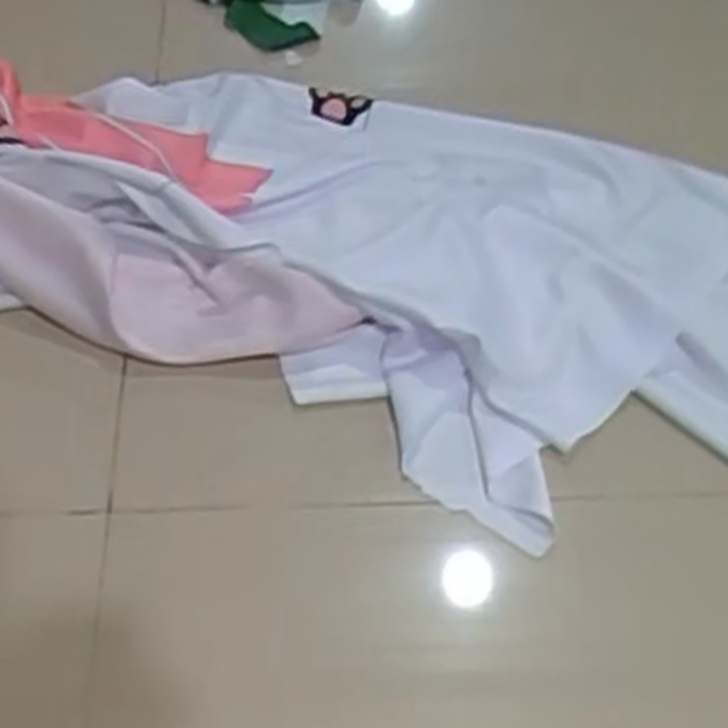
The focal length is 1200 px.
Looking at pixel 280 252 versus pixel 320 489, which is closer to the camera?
pixel 320 489

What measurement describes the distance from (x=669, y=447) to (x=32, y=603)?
297 mm

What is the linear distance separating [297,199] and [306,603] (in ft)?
0.783

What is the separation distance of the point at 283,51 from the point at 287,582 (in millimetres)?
398

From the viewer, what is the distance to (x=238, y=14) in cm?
79.8

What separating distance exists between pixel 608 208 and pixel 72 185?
0.906 feet

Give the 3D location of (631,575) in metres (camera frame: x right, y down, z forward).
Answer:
(0.117, 0.093, 0.530)

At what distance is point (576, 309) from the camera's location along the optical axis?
1.957 feet

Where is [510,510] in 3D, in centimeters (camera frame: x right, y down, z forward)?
(6.6, 6.6, 53.8)

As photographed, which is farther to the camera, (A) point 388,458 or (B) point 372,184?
(B) point 372,184

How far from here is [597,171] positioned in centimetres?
64.5

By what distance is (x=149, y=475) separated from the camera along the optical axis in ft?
1.827

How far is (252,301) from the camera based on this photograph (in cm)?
60.3

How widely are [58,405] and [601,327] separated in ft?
0.887

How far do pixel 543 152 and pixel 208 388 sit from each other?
224 mm

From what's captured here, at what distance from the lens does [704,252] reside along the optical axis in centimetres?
60.9

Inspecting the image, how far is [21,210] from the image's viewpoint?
611 millimetres

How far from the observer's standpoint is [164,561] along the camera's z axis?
531 millimetres

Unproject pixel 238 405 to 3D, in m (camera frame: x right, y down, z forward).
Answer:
(-0.062, 0.021, 0.586)

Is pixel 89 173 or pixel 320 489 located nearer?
pixel 320 489

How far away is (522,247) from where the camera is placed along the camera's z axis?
2.018 ft
